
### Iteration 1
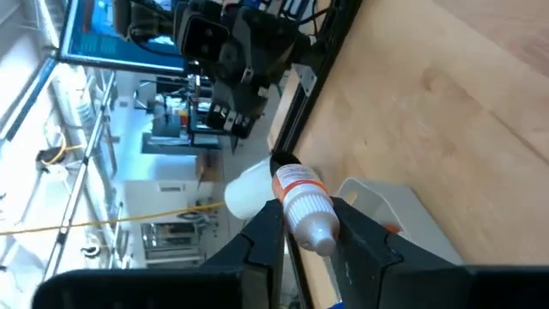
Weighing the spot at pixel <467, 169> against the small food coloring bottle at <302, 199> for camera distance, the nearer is the small food coloring bottle at <302, 199>.
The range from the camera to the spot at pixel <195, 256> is 559.6 cm.

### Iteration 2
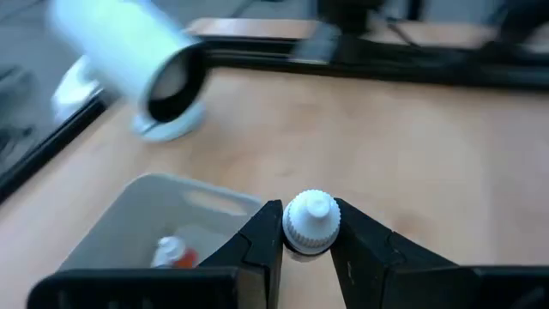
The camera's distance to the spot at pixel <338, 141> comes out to 32.0 cm.
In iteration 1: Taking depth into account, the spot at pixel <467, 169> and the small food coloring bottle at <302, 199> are 27.2 cm apart.

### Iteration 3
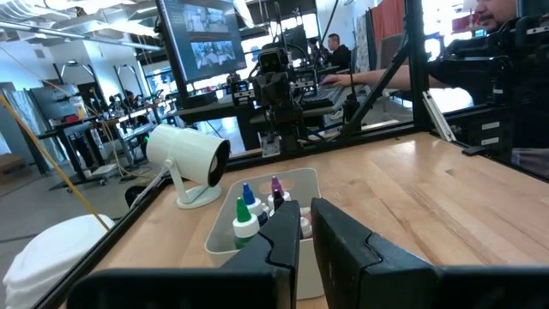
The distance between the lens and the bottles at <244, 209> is 31.4 cm.
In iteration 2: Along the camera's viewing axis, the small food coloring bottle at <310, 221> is 7.3 cm out.
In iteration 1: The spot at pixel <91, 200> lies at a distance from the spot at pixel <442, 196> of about 530.6 cm.
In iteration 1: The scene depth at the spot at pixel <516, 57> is 24.7 cm.
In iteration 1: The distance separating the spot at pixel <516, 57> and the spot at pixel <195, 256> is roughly 603.3 cm.
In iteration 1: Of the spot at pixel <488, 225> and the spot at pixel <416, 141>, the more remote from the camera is the spot at pixel <416, 141>.
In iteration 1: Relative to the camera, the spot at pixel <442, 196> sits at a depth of 31.2 cm.
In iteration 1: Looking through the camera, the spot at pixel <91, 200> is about 448.7 cm away.
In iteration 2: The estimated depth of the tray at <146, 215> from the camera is 24.5 cm.
